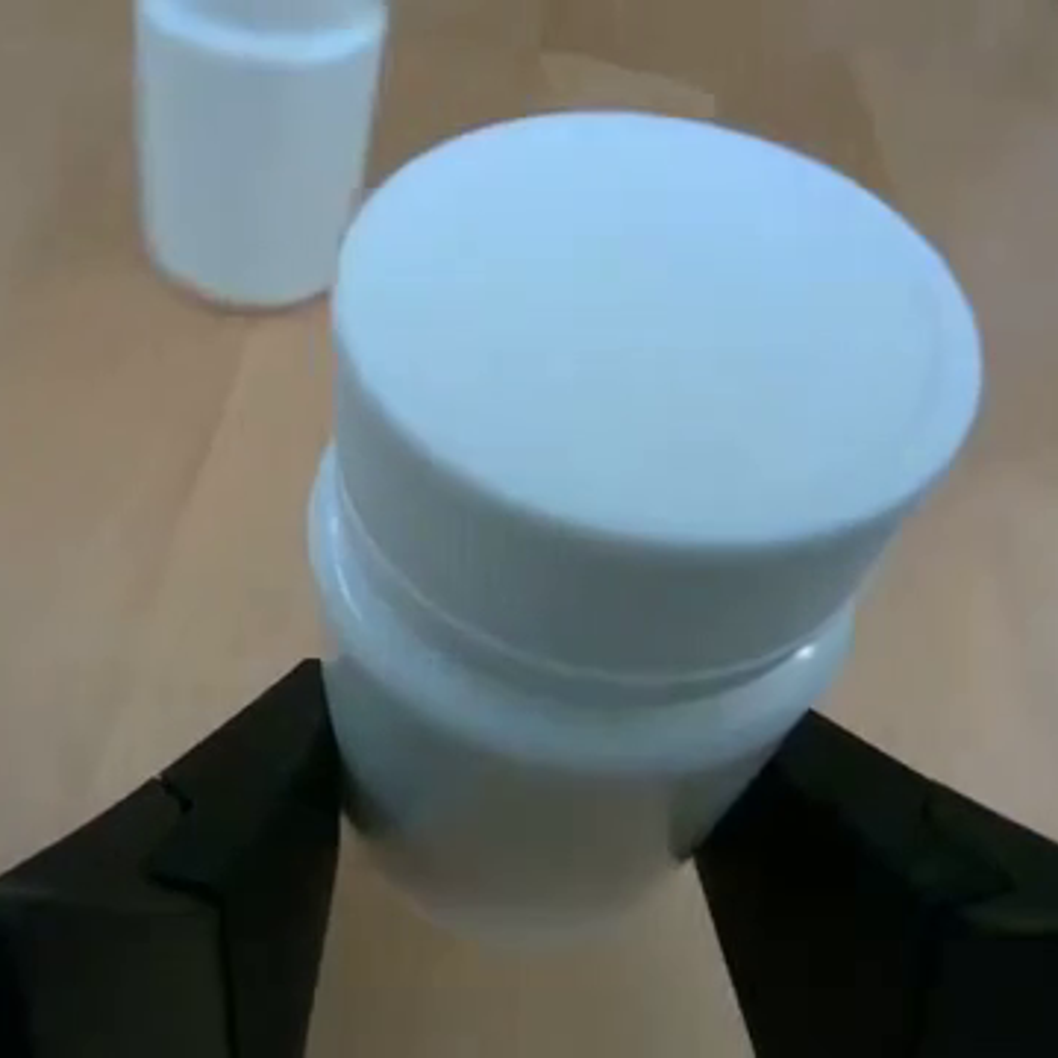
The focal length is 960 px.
Say the bottle at (257,69) is blown rightward. Does it drift toward the middle or the edge of the image? The middle
To swap the places of the bottle at (257,69) and the white cap at (656,336), which way in the image must the bottle at (257,69) move, right or left? Right
